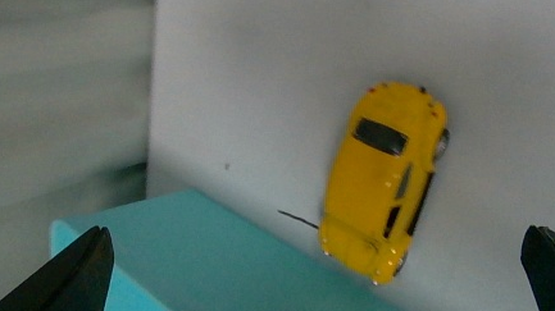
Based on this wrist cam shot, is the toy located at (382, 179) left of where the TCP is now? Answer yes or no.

No

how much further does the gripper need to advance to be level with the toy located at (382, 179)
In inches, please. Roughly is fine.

Approx. 5 inches.

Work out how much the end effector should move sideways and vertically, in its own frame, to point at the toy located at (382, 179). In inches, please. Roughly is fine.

Right: 2 inches and down: 3 inches.

